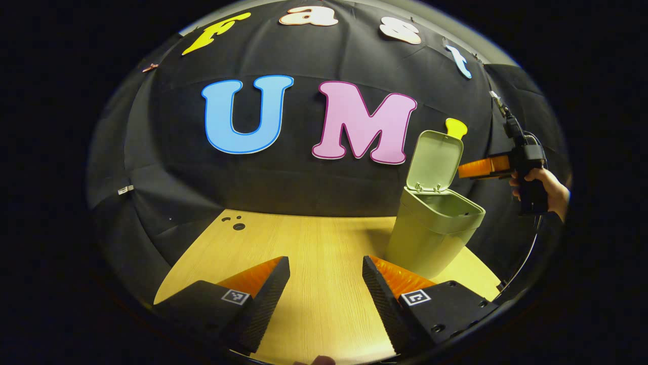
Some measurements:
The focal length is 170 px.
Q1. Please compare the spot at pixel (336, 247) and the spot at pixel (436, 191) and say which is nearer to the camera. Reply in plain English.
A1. The spot at pixel (436, 191) sits closer.

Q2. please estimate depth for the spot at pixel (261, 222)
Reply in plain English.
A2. 25.0 inches or so.

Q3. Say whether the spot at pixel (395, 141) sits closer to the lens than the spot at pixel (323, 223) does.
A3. Yes.

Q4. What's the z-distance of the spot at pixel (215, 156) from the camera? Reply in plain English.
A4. I'd estimate 19.5 inches.

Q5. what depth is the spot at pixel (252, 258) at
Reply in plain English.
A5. The spot at pixel (252, 258) sits about 17.0 inches away.

